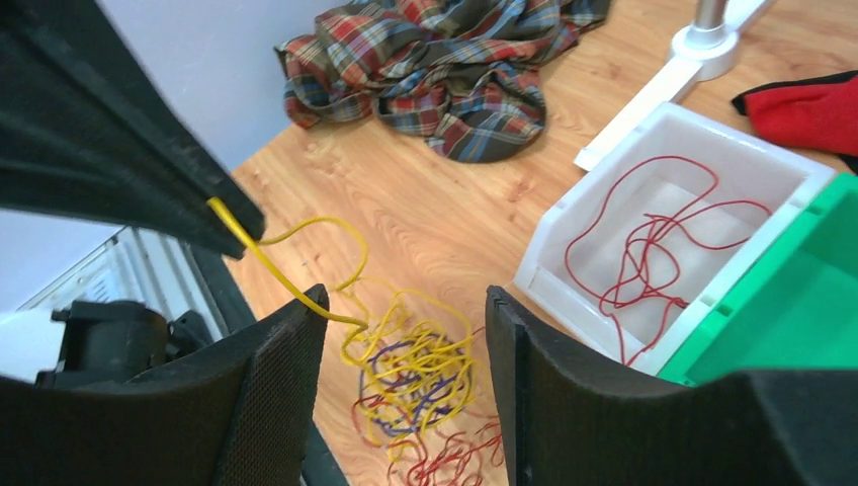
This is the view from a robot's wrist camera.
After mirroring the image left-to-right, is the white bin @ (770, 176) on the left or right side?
left

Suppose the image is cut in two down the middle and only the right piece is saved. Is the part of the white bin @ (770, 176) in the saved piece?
yes

